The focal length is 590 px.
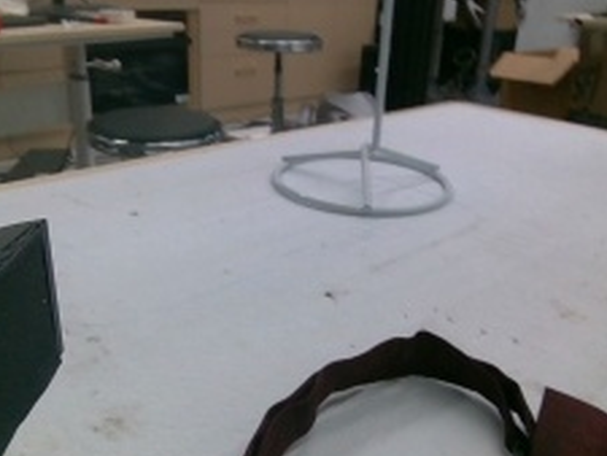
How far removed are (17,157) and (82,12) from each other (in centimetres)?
107.7

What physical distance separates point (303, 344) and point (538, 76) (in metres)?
2.407

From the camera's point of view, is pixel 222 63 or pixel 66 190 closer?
pixel 66 190

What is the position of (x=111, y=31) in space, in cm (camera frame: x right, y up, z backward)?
(-51.3, 52.8, -152.5)

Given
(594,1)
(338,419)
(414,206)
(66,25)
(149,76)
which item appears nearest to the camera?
(338,419)

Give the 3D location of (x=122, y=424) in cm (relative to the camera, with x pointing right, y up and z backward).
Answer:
(-6.2, -6.8, -19.9)

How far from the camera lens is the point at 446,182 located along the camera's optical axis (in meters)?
0.463

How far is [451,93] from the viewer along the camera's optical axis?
14.232 feet

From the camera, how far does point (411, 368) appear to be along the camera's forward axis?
235 mm

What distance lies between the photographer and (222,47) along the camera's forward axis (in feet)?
10.578

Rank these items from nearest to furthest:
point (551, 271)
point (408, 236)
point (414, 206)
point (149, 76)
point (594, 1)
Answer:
point (551, 271)
point (408, 236)
point (414, 206)
point (149, 76)
point (594, 1)

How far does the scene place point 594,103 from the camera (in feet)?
8.528

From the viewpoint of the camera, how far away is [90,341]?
0.242m

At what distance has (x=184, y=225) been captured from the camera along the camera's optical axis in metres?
0.364

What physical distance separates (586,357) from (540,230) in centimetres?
14.6

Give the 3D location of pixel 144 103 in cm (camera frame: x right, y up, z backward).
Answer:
(-85.3, 66.5, -307.1)

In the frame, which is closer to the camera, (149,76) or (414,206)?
(414,206)

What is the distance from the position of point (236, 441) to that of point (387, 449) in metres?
0.051

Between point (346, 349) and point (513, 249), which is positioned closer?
point (346, 349)

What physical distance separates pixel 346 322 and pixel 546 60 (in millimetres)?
2493

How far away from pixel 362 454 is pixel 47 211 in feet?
0.874

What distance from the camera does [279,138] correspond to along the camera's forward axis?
1.862 feet

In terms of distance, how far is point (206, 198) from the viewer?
411mm
